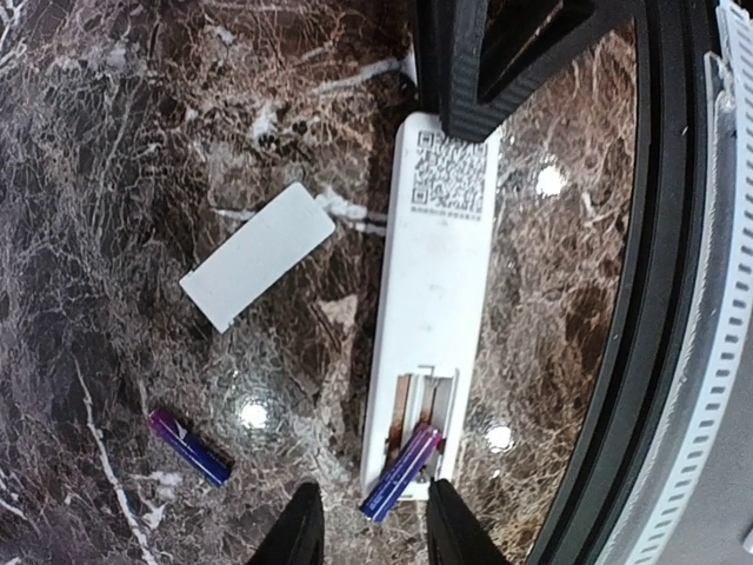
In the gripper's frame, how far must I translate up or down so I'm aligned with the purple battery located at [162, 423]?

Down by 2.5cm.

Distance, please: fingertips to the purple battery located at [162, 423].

10.2cm.

